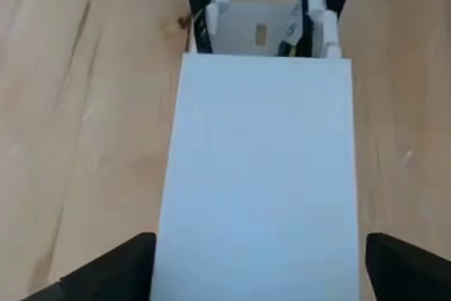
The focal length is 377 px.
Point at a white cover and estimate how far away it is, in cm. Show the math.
Pixel: (260, 192)
Opposite edges: (160, 228), (356, 228)
Size in pixels = 356 - 160 = 196 px
Physical size: about 4.9 cm
Depth = focal length * physical size / size in pixels = 377 * 4.9 / 196 = 9.4 cm
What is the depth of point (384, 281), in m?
0.098
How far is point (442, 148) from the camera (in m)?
0.155
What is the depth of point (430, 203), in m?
0.147
